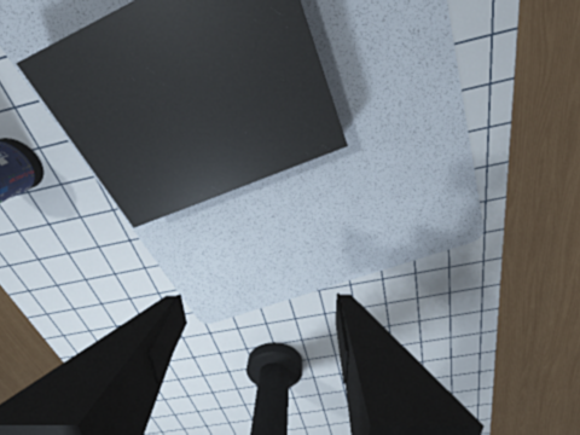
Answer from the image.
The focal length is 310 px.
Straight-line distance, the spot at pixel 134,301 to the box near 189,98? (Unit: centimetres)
About 32.1 cm, straight-line.
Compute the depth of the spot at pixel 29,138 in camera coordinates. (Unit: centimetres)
Approximately 36.1 cm.
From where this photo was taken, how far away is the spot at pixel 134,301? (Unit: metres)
The depth is 0.464 m.
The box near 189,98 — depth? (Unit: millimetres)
Its depth is about 285 mm.
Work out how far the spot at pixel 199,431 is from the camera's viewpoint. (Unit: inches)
Roughly 23.8 in from the viewpoint.
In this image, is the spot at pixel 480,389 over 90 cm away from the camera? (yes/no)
no
